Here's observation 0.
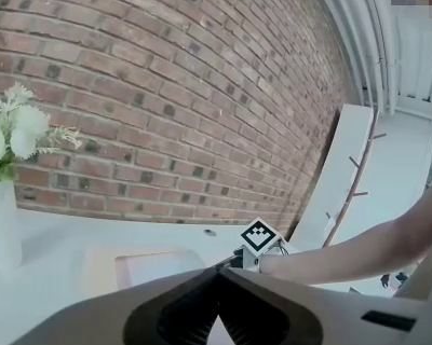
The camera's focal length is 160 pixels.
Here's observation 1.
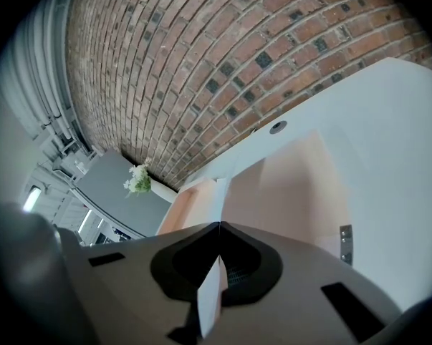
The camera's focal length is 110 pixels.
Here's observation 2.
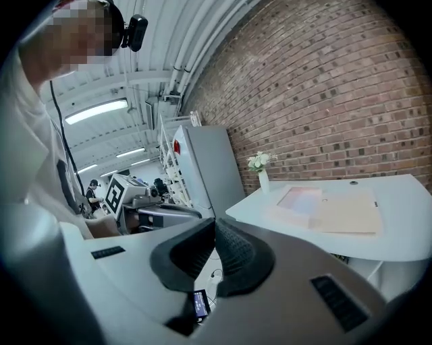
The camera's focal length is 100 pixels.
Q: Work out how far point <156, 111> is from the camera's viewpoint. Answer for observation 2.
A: Depth: 2226 millimetres.
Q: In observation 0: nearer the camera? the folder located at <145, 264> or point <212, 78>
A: The folder located at <145, 264> is nearer the lens.
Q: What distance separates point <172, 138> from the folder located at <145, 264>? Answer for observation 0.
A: Straight line: 412 millimetres.
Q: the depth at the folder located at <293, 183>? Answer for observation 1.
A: The depth is 151 millimetres.
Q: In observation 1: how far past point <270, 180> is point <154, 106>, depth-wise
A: By about 259 millimetres.
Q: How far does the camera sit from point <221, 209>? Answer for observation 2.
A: 1076 millimetres.
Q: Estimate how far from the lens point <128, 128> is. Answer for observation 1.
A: It's roughly 646 millimetres from the lens.
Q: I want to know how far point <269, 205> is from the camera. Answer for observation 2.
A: Point <269, 205> sits about 594 millimetres away.
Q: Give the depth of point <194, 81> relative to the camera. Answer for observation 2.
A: Around 1605 millimetres.
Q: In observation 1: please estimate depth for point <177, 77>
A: Around 323 millimetres.
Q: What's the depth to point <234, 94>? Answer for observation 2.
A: Point <234, 94> sits about 1022 millimetres away.
